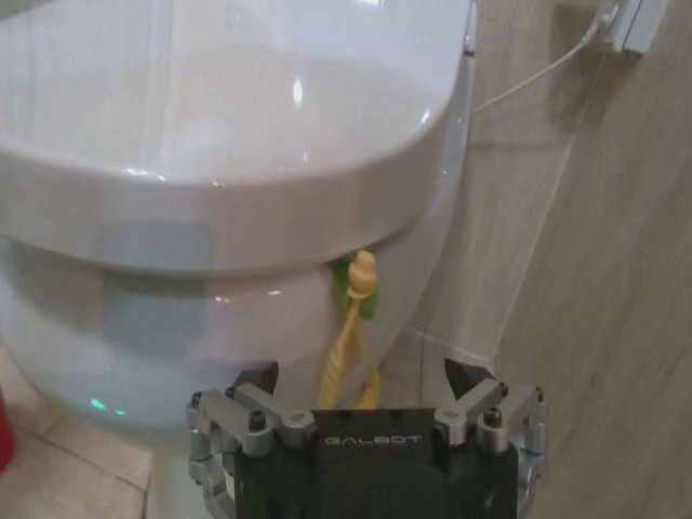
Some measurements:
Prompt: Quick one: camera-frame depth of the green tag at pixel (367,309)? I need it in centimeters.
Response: 22.2 centimetres

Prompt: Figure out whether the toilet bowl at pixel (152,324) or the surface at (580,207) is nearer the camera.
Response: The toilet bowl at pixel (152,324)

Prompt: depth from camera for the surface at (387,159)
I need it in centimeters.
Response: 20.6 centimetres

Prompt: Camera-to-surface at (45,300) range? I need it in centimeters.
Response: 18.6 centimetres

